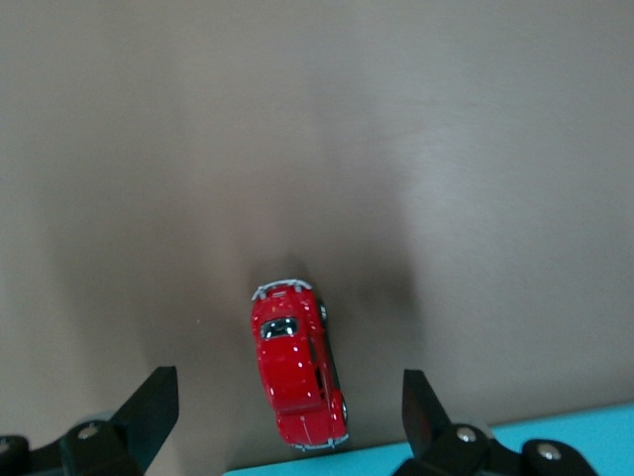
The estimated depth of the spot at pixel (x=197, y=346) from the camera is 274 mm.
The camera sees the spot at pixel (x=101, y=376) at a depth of 290 mm.
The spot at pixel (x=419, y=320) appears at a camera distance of 247 mm.
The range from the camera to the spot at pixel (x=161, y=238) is 268 mm.
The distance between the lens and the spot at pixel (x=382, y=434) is 261 mm.
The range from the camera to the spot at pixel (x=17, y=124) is 275 mm.
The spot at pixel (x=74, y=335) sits 289 mm from the camera.
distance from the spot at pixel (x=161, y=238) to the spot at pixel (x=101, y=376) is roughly 121 mm
